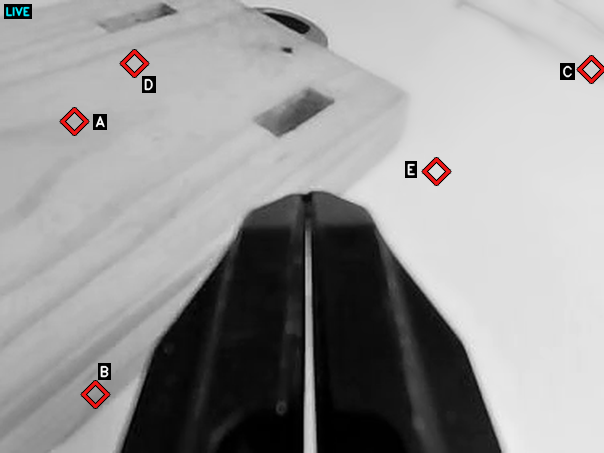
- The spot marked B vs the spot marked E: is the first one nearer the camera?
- yes
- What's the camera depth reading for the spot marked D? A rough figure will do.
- 181mm
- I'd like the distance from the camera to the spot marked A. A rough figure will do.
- 152mm
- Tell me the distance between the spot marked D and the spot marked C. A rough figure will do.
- 305mm
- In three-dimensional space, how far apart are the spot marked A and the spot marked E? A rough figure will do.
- 145mm
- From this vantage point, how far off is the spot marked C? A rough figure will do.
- 331mm
